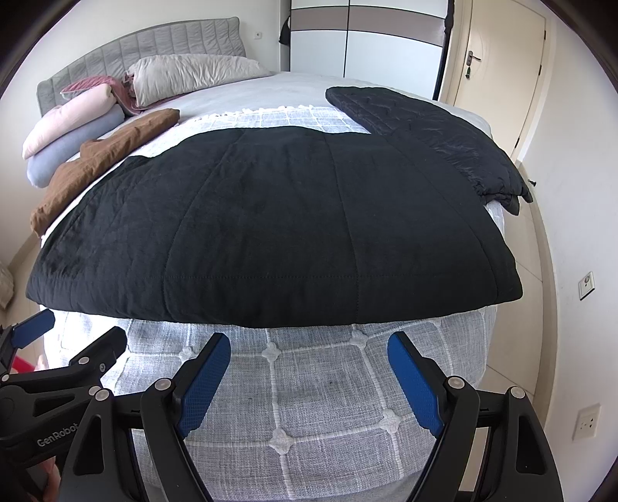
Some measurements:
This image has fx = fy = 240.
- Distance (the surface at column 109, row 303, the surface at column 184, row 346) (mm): 74
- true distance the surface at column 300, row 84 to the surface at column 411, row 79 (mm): 1283
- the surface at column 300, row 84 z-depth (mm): 909
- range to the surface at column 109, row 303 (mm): 140
